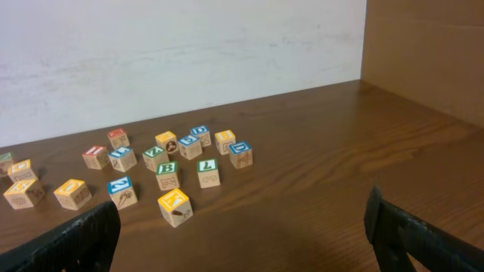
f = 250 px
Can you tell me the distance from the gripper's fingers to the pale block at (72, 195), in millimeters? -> 338 millimeters
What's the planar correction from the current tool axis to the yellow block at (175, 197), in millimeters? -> left 82 millimeters, then down 130 millimeters
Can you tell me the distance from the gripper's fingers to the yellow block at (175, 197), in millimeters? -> 234 millimeters
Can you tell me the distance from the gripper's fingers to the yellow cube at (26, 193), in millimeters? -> 401 millimeters
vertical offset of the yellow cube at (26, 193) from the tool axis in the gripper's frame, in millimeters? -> down 150 millimeters
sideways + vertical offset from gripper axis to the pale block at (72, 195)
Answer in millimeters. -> left 232 millimeters, then down 145 millimeters
